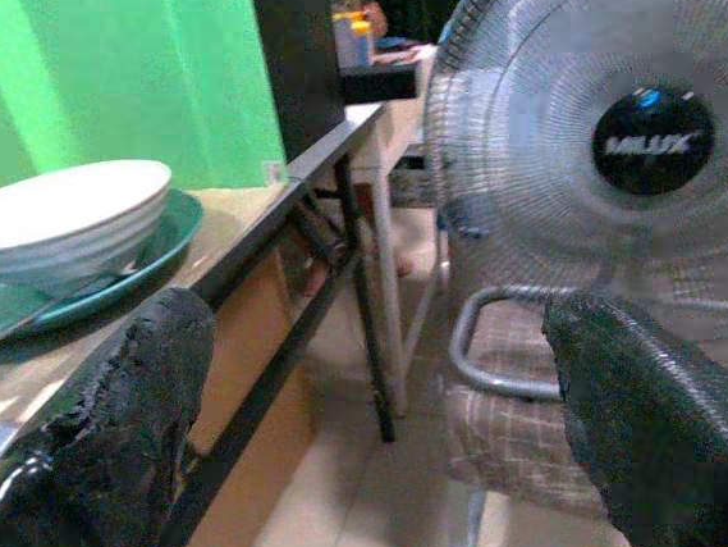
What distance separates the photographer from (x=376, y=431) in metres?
1.00

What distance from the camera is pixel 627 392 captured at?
74 millimetres

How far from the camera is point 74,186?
1.280 ft

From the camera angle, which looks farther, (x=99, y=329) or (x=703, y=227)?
(x=703, y=227)

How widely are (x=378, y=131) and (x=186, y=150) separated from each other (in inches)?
15.07

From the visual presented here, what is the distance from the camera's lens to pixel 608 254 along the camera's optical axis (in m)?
0.52

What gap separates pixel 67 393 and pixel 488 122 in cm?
48.7

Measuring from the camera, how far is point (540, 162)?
1.583 ft

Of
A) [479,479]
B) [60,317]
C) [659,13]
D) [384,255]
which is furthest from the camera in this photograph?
[384,255]

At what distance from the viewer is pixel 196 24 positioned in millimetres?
426

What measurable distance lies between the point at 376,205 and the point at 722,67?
21.05 inches

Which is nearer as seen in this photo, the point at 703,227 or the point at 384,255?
the point at 703,227

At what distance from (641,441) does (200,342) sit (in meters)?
0.07

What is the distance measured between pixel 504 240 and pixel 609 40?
215 mm

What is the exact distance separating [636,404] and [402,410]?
987mm

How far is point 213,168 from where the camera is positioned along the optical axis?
1.617ft

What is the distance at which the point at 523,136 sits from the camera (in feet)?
1.58

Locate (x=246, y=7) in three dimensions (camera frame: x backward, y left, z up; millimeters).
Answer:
(-410, 95, 214)

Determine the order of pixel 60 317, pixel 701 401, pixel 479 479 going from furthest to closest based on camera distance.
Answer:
pixel 479 479 > pixel 60 317 > pixel 701 401

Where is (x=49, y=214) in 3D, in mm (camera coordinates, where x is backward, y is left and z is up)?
(-383, 239, 45)

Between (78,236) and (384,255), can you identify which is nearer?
(78,236)

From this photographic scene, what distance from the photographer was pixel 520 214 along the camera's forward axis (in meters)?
0.53

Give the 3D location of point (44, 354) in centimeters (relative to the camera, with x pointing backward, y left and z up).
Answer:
(-28.1, 17.8, -4.5)
